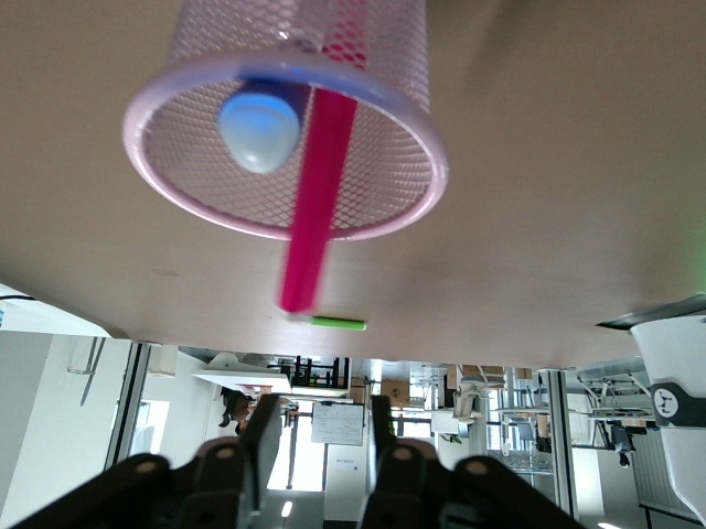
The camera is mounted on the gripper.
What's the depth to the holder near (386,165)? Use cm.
14.1 centimeters or so.

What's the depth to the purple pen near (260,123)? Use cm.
10.4 centimeters or so.

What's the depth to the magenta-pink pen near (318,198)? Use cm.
13.9 centimeters or so.

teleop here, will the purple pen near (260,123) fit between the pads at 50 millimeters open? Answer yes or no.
Yes.

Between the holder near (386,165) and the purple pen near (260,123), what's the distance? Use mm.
About 50 millimeters.

